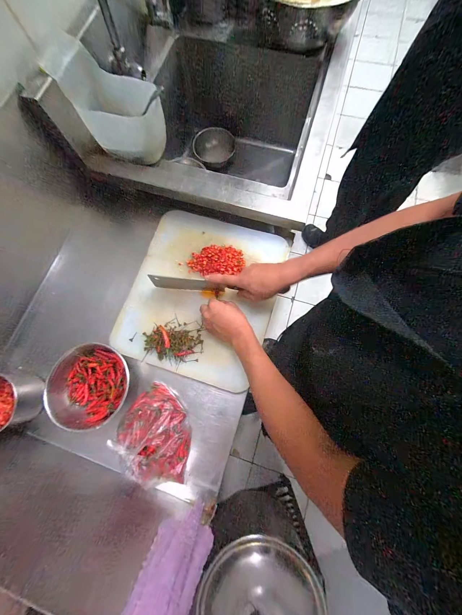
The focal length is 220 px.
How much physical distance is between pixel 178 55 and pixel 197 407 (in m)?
1.061

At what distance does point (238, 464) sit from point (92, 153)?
1.372 meters

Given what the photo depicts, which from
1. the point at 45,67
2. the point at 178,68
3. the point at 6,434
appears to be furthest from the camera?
the point at 178,68

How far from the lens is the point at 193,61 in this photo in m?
0.744

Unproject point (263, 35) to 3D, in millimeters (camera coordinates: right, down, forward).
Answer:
(95, -798, 659)

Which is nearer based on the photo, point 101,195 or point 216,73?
point 101,195

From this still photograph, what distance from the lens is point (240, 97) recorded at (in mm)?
860

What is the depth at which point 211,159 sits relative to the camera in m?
0.933

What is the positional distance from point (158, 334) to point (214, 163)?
782 mm

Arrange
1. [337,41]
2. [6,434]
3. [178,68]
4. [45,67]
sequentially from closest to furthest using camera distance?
[45,67], [6,434], [337,41], [178,68]

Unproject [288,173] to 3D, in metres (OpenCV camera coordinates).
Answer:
(0.254, -0.594, 1.000)

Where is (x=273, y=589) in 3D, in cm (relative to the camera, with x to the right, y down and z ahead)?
(13.0, 86.3, 68.6)

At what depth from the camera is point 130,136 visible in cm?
50.9

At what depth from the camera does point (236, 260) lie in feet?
1.816

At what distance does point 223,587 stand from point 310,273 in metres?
0.990

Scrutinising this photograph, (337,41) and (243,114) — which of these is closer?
(337,41)

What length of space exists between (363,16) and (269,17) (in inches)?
67.38

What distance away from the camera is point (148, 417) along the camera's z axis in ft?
1.537

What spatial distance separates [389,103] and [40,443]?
4.223 ft

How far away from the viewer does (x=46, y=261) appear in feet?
1.977

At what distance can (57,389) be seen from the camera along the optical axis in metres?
0.475

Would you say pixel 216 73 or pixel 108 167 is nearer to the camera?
pixel 108 167

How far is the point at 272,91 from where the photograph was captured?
0.837m
